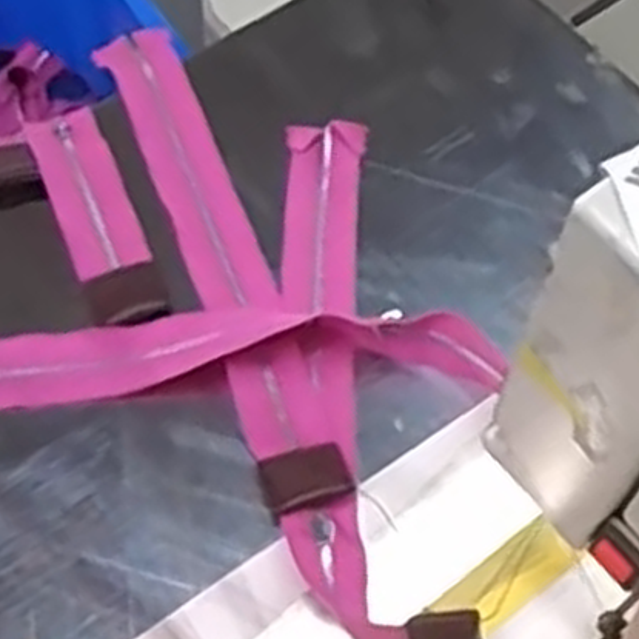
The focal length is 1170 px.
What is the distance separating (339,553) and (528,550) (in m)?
0.074

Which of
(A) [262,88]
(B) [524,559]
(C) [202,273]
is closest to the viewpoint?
(B) [524,559]

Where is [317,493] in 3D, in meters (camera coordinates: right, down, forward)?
(-0.001, 0.070, 0.469)

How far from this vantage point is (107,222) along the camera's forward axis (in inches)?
20.93

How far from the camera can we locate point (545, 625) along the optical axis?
1.472 feet

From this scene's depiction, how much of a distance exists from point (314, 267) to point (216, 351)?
6.3 cm

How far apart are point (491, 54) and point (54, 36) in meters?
0.543

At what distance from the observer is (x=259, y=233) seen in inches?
20.86

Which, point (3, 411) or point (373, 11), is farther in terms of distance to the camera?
point (373, 11)

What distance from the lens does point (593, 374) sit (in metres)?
0.270

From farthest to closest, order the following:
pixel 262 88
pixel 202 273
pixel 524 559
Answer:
pixel 262 88 > pixel 202 273 > pixel 524 559

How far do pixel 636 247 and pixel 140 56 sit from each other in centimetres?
42.0

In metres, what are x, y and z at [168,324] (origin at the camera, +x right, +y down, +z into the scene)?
(-0.066, 0.002, 0.509)

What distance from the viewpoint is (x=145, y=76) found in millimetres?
596

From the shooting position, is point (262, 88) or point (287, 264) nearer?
point (287, 264)

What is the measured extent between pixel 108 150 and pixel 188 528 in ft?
0.629

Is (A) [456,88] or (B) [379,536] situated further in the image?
(A) [456,88]

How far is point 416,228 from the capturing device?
1.785 ft

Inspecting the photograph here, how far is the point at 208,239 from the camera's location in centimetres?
52.3

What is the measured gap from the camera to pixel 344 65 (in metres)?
0.586

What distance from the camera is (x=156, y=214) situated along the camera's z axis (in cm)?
53.2

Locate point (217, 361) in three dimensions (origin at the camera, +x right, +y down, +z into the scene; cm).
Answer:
(-4.3, 1.8, 49.4)

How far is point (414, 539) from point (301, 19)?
282 mm
